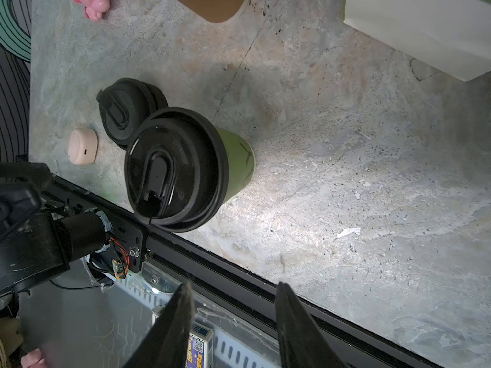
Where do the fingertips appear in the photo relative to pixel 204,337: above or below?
Above
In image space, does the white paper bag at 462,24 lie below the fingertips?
No
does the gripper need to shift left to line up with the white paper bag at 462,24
No
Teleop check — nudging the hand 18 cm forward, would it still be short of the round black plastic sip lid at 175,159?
No
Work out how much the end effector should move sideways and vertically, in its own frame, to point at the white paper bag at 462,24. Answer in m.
Right 0.126 m, then up 0.101 m
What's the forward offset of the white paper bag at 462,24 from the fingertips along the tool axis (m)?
~0.076 m
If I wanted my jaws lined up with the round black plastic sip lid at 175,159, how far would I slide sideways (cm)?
Left 3.7 cm
